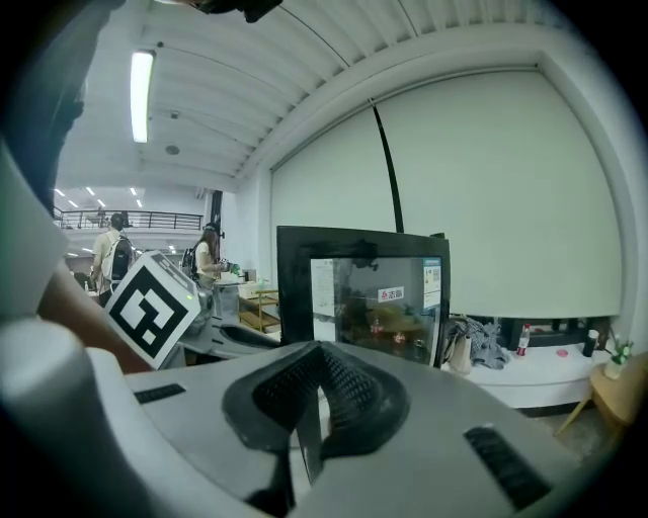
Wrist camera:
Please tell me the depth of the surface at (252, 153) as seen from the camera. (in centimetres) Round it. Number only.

199

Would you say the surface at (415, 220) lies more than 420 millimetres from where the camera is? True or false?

True

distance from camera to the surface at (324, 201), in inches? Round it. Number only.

58

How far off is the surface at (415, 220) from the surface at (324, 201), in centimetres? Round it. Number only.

88

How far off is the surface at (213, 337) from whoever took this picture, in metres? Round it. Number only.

0.12

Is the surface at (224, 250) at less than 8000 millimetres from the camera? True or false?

True

